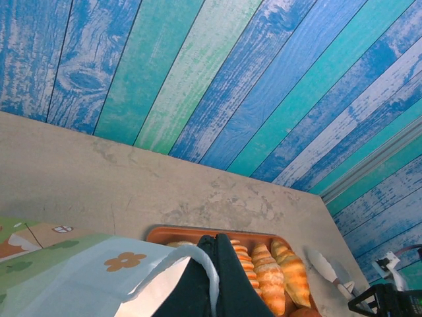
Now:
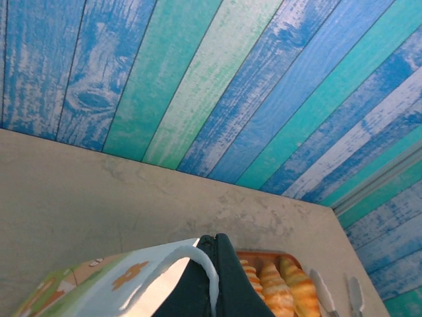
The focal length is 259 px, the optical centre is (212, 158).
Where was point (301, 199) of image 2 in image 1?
[290, 186]
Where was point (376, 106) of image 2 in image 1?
[362, 93]
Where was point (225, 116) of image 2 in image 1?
[216, 100]
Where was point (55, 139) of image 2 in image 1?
[46, 121]
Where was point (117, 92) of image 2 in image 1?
[109, 72]
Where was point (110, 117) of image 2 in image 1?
[102, 99]
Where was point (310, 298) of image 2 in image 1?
[300, 276]
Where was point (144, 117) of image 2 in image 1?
[136, 100]
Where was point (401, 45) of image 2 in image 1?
[386, 31]
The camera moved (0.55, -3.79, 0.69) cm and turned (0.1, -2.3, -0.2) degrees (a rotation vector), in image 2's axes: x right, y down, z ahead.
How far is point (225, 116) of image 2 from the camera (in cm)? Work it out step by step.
In image 1: (216, 100)
Lens distortion: small
Without the rotation = (216, 100) rotated by (-0.1, 2.3, 0.2) degrees = (227, 100)
Shift in y = 100 - 116 = -16 px
Pixels from centre = 100 - 158 = -58 px
Depth = (focal length · move down - pixels from centre · move ahead) / shift = (259 · (-3.79) - (-58) · 0.69) / (-16) = (-981.61 - (-40.02)) / (-16) = -941.59 / (-16) = 58.8 cm
